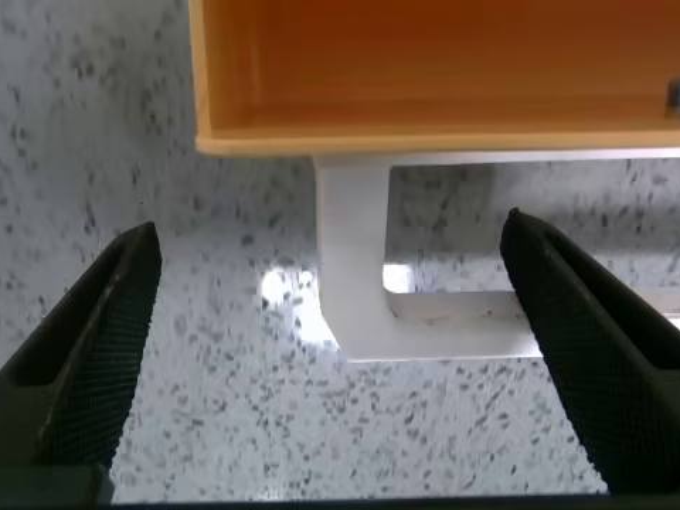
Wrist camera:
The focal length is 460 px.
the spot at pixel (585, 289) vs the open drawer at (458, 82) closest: spot at pixel (585, 289)
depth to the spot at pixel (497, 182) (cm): 14.1
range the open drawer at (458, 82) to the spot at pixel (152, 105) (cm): 8.3
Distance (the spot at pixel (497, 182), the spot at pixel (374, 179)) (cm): 5.7
